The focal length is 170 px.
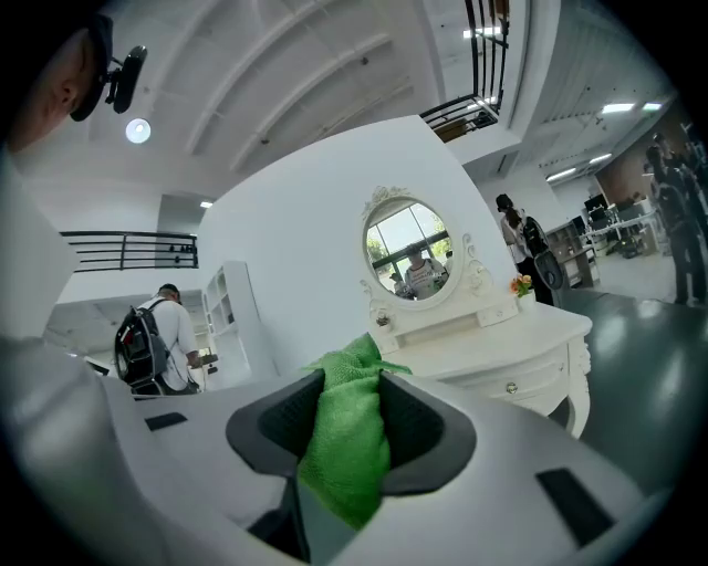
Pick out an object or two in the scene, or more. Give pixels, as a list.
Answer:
- fuzzy green terry cloth (343,465)

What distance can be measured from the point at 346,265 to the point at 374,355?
95.3 centimetres

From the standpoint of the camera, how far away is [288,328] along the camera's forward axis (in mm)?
1352

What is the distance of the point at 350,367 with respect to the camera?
0.10 m

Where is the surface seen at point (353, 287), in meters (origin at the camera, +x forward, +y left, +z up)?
(1.040, 0.007, -0.007)

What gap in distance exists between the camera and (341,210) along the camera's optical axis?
103.9 cm

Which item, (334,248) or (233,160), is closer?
(334,248)

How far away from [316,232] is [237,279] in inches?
40.09

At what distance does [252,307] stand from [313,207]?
114.4 cm

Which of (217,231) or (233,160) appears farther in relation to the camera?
(233,160)

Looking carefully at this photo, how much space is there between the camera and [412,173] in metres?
0.80

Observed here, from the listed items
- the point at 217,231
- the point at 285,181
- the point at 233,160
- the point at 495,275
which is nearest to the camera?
the point at 495,275

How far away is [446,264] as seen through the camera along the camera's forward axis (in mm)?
794

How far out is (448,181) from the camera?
0.73m

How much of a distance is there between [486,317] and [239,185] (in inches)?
109.10

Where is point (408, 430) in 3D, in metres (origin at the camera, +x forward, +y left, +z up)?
(0.068, -0.028, -0.074)

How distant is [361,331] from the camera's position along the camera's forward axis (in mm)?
1034

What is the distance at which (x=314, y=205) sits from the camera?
1.15 meters
